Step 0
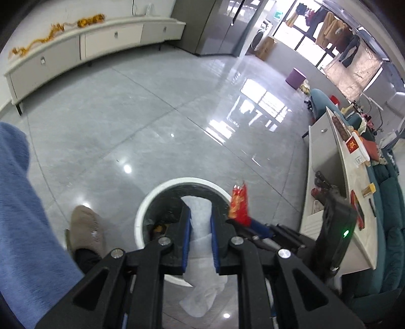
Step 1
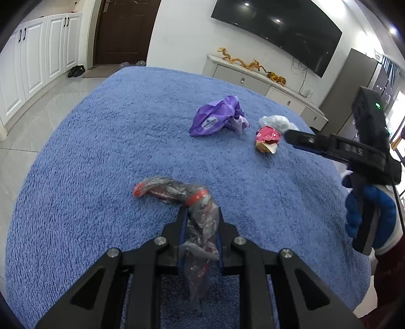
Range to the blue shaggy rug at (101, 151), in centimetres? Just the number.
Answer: 14.1
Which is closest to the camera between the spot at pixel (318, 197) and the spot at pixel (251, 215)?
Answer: spot at pixel (251, 215)
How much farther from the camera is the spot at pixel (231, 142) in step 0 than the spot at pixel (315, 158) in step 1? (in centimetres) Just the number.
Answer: 59.7
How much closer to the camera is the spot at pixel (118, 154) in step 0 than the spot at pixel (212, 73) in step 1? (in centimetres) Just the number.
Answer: 55.3
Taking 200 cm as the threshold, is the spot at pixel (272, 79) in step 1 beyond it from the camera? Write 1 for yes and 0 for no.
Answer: 0
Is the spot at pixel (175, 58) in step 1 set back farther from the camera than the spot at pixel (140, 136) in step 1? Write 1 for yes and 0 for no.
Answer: 1
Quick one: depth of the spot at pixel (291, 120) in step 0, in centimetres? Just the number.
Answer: 139.1
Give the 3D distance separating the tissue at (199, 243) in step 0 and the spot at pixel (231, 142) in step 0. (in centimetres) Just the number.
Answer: 82.6
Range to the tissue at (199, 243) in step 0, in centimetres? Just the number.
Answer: 9.6
